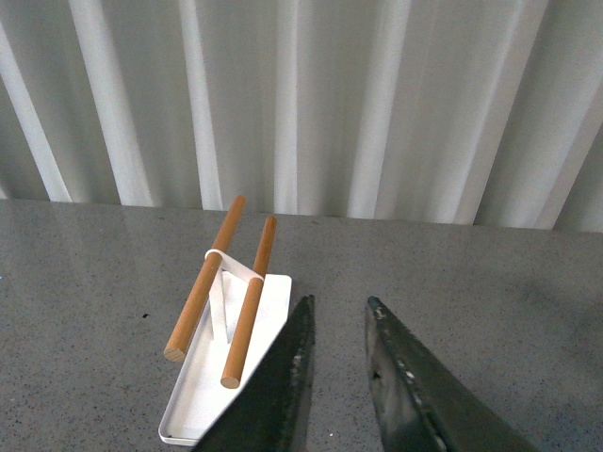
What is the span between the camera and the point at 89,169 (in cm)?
72.3

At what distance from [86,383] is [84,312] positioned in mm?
118

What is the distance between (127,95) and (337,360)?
0.522m

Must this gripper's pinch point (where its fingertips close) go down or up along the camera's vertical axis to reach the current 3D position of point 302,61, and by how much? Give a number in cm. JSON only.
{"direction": "up", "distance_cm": 27.4}

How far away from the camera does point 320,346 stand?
1.475 feet

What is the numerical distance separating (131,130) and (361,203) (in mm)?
424

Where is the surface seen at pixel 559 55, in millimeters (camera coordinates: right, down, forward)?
(394, -270, 569)

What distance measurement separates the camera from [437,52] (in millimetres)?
572

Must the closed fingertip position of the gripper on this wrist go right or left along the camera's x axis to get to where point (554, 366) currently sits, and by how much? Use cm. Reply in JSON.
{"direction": "right", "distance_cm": 29.0}

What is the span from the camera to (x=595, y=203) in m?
0.707

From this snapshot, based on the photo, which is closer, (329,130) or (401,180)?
(329,130)

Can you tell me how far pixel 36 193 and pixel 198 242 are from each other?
398 millimetres

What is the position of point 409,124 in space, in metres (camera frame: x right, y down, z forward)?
(0.179, -0.177, 0.622)

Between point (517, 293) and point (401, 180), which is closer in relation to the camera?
point (517, 293)

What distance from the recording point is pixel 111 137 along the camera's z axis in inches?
25.63

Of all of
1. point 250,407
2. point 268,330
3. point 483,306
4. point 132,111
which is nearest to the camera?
point 250,407

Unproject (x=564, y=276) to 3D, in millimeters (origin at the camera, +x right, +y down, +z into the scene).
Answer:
(421, 72, 595)

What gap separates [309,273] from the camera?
57.0 centimetres

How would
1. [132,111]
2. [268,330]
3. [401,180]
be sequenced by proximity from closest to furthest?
[268,330], [132,111], [401,180]

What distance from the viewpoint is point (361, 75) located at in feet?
1.931

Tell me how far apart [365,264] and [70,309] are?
42.0 centimetres

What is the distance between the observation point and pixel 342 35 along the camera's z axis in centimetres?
55.9

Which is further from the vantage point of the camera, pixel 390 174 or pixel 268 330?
pixel 390 174

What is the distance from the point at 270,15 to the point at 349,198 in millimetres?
331

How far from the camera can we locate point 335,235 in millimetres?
671

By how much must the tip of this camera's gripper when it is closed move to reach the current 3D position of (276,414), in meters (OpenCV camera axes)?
(-0.013, 0.008, -0.041)

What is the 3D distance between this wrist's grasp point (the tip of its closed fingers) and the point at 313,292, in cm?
43.6
